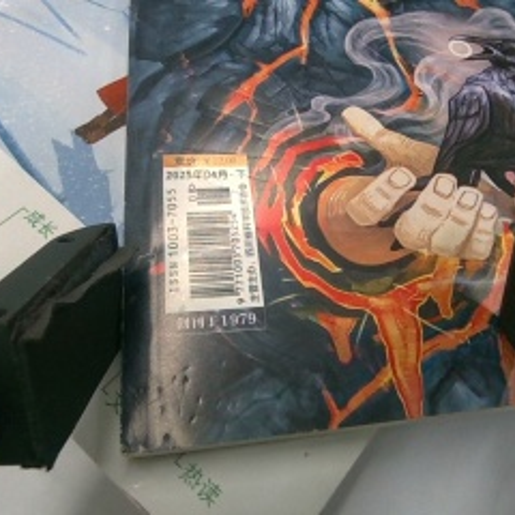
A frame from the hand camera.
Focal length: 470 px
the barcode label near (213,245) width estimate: 0.7 inches
